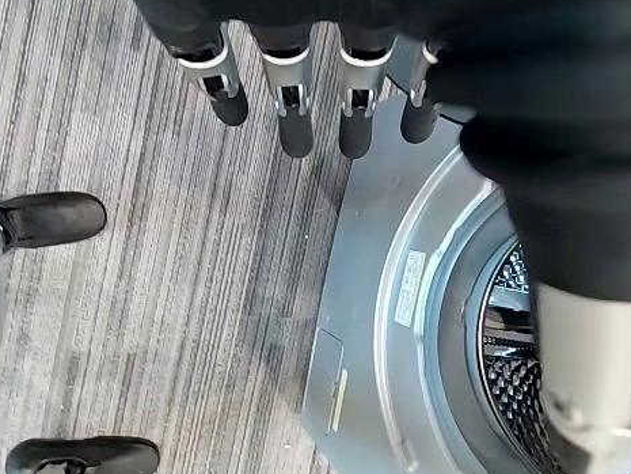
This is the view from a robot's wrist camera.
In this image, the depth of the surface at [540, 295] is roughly 0.071 meters.
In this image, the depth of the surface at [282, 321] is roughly 0.723 meters.
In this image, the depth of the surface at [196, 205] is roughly 0.653 meters.
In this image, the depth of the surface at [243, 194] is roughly 0.675 meters.
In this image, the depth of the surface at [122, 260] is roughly 0.627 meters.
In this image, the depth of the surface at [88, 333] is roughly 0.622 meters.
